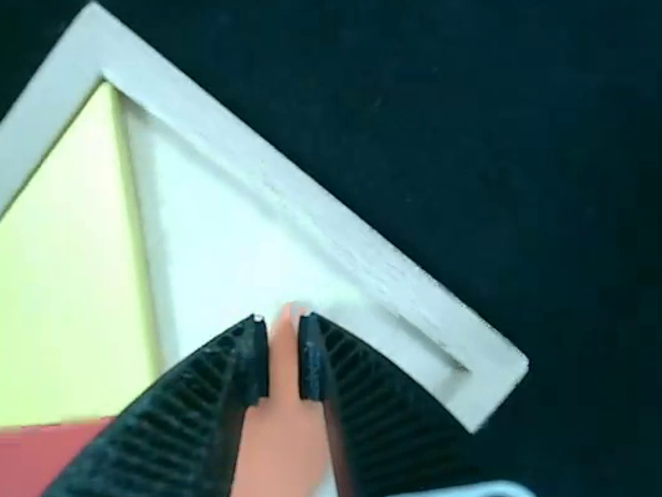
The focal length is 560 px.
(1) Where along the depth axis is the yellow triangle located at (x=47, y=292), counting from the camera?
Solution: 0.124 m
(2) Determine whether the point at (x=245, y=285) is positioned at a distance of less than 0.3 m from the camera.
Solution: yes
